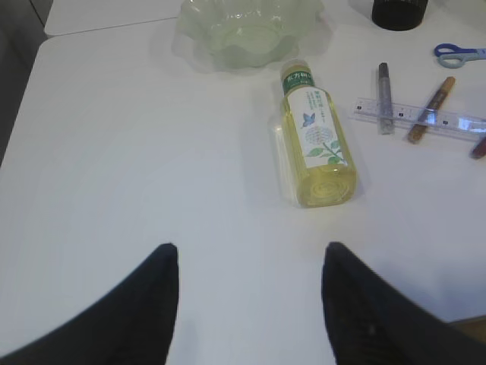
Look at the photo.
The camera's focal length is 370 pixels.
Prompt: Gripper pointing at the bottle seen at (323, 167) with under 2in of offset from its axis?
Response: No.

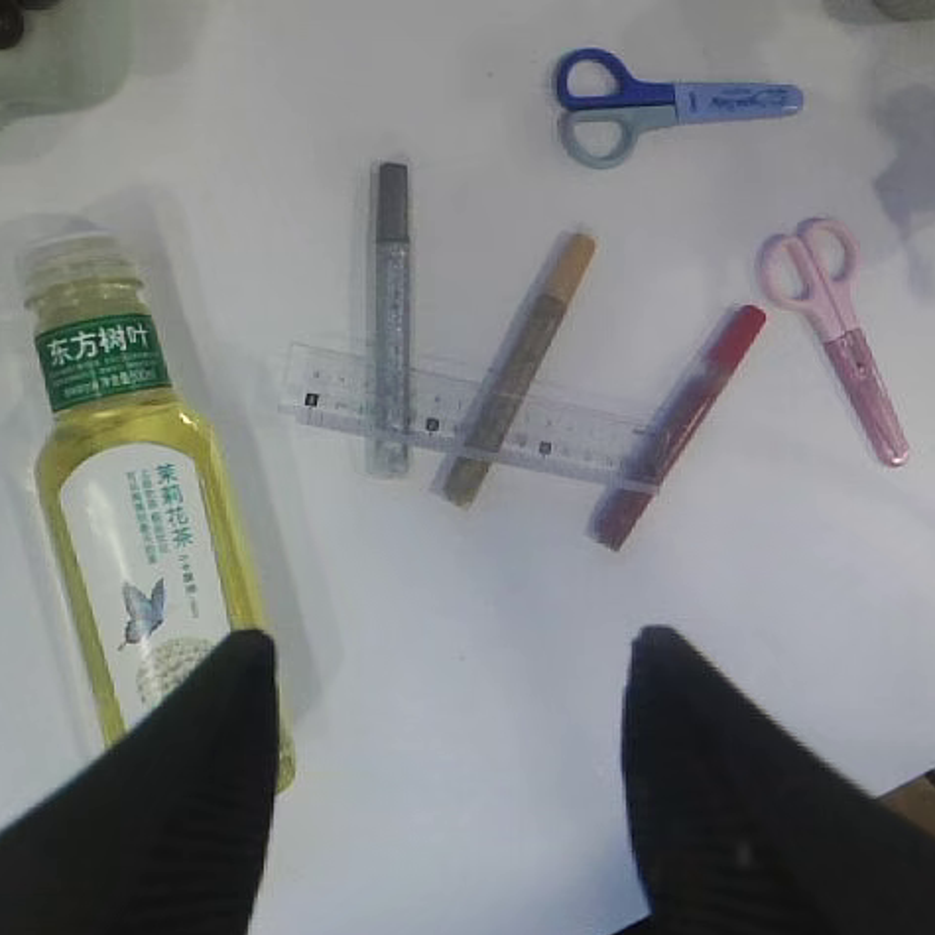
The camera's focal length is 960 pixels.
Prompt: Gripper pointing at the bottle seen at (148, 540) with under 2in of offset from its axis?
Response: No.

